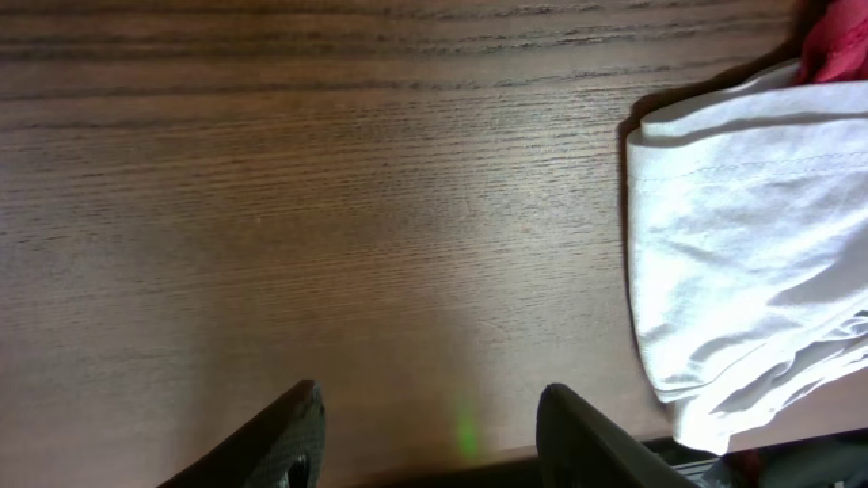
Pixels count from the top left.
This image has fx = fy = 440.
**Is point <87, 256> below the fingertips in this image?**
no

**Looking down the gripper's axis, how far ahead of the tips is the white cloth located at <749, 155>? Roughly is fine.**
8 centimetres

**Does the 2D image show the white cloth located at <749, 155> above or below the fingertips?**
above

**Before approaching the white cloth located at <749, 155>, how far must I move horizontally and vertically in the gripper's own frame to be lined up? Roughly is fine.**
11 centimetres right and 4 centimetres up

